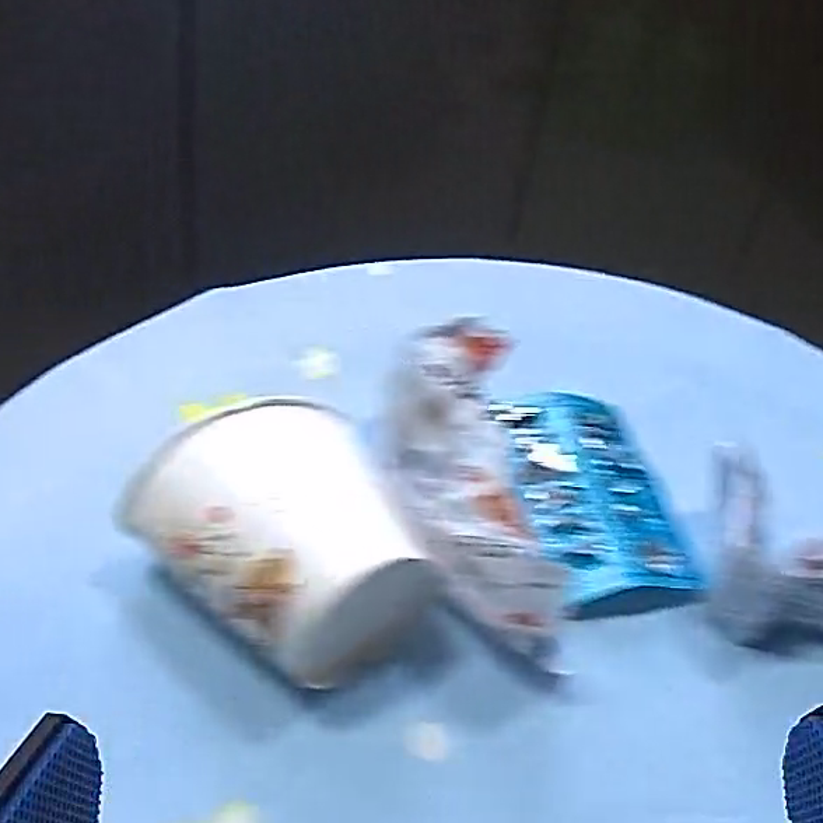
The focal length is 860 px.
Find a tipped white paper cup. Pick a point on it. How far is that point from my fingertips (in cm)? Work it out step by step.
Where the fingertips would meet: at (448, 716), depth ≈ 13.1 cm
Tipped white paper cup: at (283, 552), depth ≈ 23.3 cm
Ahead = object depth - fingertip depth = 23.3 - 13.1 = 10.2 cm
Right of the fingertips ≈ -4.5 cm
Down from the fingertips ≈ -1.8 cm
Straight-line distance = √(ahead² + right² + down²) = √(10.2² + (-4.5)² + (-1.8)²) = 11.3 cm
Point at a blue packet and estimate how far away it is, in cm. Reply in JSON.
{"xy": [602, 501], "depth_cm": 31.2}
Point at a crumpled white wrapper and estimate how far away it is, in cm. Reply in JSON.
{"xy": [472, 501], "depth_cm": 26.5}
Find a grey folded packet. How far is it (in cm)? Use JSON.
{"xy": [812, 591], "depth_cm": 27.8}
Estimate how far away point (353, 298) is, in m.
0.389
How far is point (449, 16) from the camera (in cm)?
67.6
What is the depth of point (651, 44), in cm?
75.6
